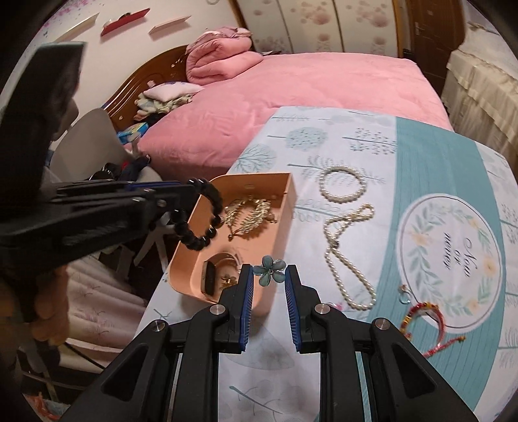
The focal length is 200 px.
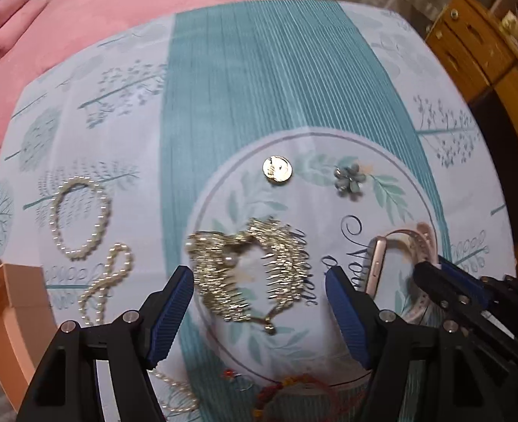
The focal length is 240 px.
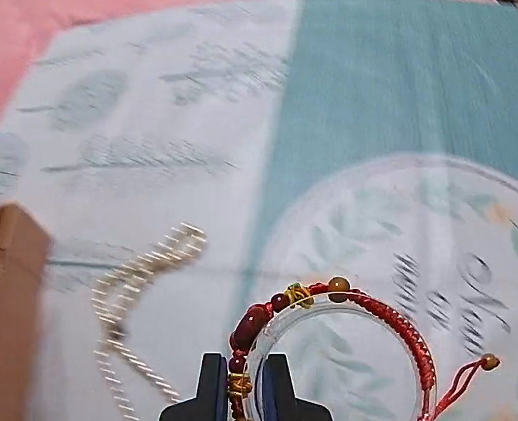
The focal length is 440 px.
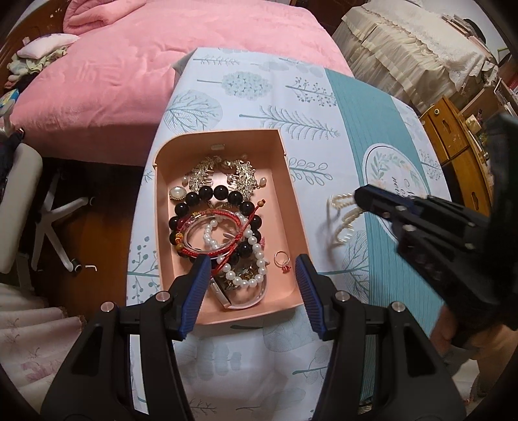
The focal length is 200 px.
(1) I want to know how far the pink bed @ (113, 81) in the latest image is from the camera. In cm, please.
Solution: approx. 43.0 cm
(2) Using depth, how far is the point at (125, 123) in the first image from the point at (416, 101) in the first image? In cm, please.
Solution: approx. 193.0 cm
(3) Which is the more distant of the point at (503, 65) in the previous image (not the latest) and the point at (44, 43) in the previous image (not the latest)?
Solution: the point at (44, 43) in the previous image (not the latest)
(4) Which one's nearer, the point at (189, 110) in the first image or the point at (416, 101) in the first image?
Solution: the point at (416, 101) in the first image
